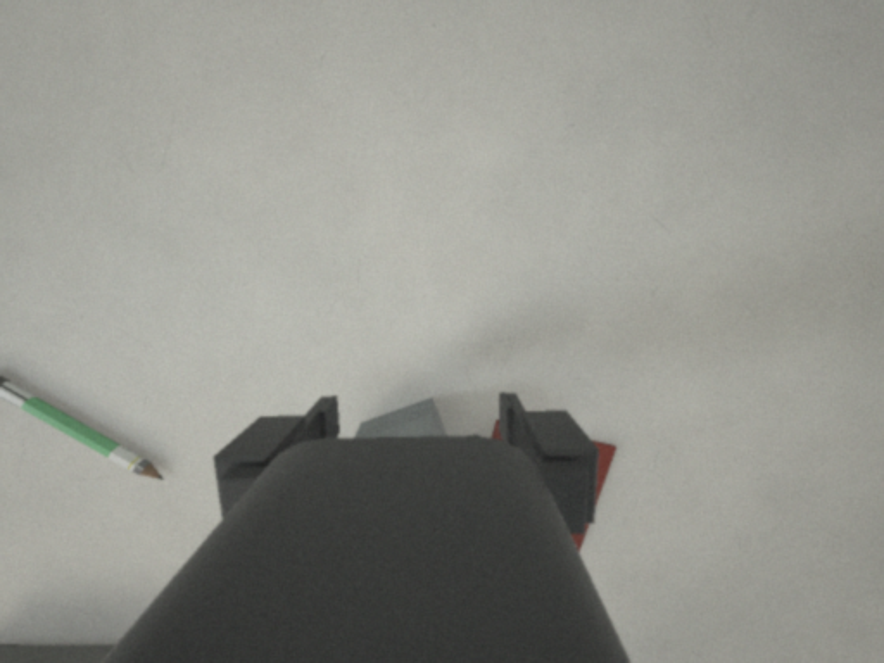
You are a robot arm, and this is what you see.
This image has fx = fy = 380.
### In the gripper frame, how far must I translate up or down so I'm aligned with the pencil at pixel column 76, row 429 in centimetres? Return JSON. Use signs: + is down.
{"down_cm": 2.7}

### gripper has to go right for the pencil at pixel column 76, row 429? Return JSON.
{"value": false}

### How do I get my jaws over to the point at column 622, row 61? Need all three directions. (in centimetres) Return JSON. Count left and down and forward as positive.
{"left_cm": -9.0, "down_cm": -14.6, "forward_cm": 4.9}

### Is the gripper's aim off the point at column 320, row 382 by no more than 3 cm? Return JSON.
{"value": false}

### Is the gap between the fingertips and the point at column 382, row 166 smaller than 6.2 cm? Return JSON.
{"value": false}

